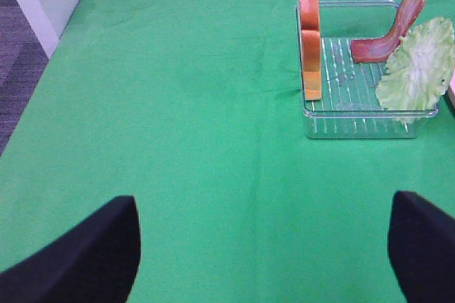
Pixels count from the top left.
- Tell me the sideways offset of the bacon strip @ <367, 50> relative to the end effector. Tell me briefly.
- For the bacon strip @ <367, 50>: 142 mm right.
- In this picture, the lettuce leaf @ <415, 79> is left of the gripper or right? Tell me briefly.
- Easy: right.
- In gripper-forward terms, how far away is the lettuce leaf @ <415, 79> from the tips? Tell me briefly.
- About 325 mm, forward only.
